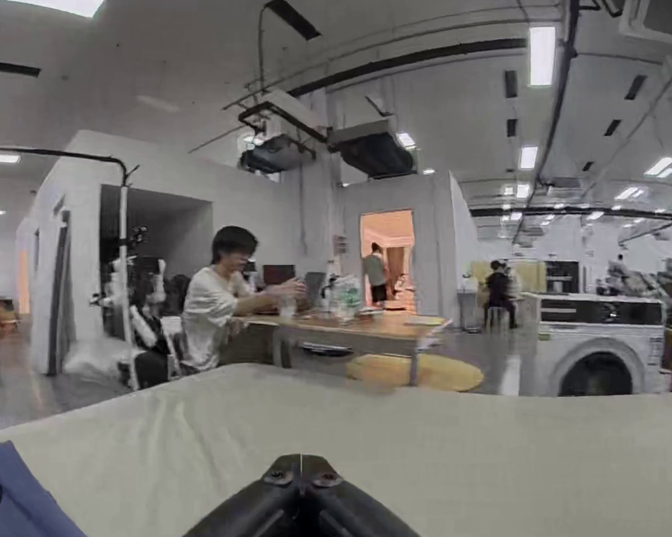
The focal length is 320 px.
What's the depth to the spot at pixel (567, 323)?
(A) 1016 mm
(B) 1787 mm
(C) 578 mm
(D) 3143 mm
A
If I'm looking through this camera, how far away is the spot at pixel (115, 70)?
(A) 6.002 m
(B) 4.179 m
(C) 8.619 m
B
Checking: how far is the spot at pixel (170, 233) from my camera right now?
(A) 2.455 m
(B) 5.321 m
B
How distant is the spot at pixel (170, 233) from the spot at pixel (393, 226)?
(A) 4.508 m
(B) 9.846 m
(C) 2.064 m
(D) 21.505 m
A
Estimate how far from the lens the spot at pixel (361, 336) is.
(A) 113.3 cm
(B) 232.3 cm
A
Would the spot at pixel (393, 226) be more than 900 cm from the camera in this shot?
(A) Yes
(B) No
B
